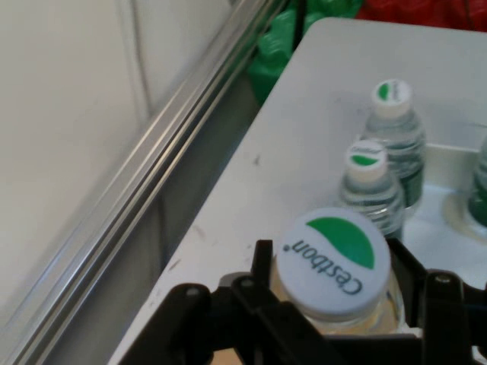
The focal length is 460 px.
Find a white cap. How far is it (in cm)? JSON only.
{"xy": [351, 280], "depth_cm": 14.5}
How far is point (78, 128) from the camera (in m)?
0.68
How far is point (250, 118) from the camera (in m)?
1.03
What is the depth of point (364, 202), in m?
0.39
